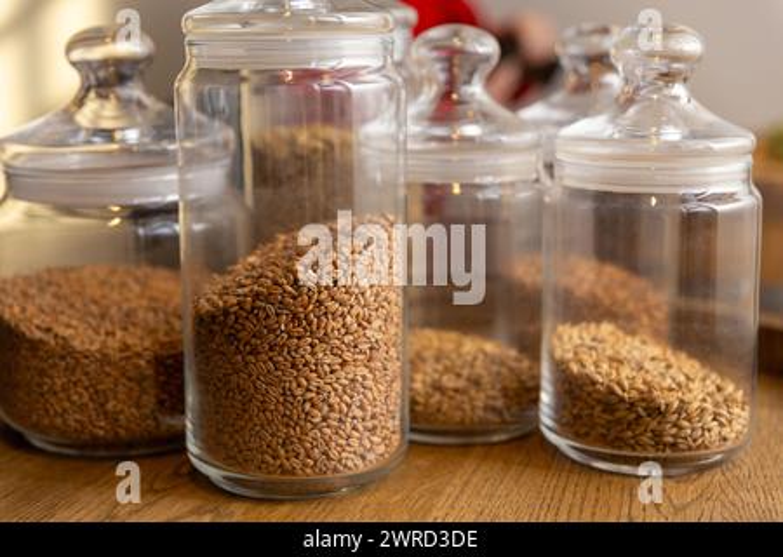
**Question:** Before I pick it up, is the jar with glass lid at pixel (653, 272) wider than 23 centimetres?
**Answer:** no

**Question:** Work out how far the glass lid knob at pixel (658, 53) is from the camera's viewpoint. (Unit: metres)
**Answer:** 0.806 metres

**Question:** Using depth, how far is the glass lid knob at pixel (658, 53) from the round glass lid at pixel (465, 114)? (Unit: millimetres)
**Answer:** 111 millimetres

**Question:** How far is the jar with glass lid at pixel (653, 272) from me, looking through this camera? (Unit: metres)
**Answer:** 0.867 metres

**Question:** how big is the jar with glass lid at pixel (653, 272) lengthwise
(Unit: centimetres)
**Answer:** 21.2 centimetres

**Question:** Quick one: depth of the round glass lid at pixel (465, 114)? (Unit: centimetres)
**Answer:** 87.1 centimetres

